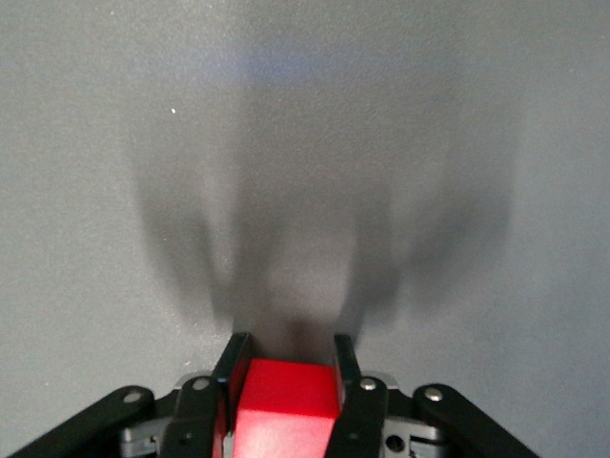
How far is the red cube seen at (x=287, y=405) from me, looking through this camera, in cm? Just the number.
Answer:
12.3
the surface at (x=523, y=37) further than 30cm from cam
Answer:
no
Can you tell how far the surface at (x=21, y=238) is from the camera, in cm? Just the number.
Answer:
13.8
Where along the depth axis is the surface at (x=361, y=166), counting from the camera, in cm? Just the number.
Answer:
13.9
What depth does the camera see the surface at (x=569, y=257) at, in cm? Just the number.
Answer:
15.5
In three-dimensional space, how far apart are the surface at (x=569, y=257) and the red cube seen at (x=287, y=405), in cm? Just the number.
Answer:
13.1
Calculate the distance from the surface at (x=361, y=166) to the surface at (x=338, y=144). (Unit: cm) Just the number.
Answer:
1.2
